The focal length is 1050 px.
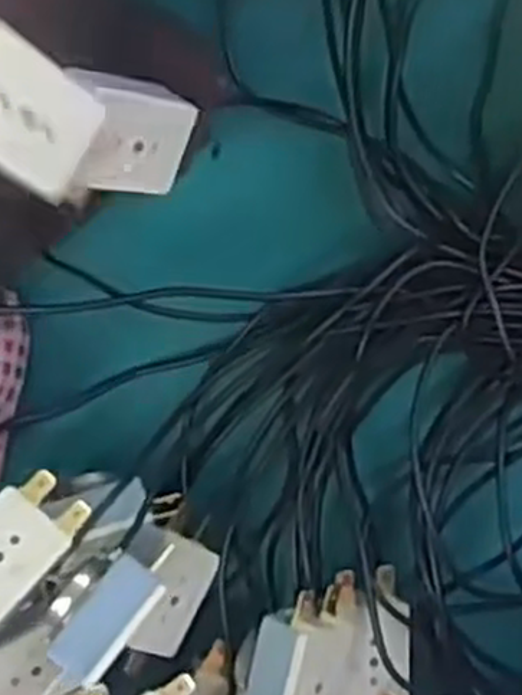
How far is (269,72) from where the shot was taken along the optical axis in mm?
355

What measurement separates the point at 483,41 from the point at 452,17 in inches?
0.56

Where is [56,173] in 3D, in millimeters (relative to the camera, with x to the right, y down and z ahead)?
(-51, -43, 265)

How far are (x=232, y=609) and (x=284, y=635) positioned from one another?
0.061 m

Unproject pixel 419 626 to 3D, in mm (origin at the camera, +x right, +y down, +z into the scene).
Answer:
(53, 93, 345)

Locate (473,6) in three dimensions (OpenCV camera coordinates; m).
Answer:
(0.070, -0.111, 0.356)

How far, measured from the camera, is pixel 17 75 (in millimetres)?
253

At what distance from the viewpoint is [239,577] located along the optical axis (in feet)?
1.205

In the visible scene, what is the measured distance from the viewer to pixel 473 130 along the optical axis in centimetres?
36.4

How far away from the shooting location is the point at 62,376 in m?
0.372

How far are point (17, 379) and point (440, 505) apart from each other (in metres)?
0.146

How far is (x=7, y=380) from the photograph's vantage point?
34.1 centimetres

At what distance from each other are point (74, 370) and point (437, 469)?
0.434 feet

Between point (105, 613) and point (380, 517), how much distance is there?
105mm

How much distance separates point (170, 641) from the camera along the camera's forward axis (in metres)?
0.341

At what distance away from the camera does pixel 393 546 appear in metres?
0.355

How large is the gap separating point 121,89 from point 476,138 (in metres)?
0.134

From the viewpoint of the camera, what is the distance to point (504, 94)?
1.192 ft
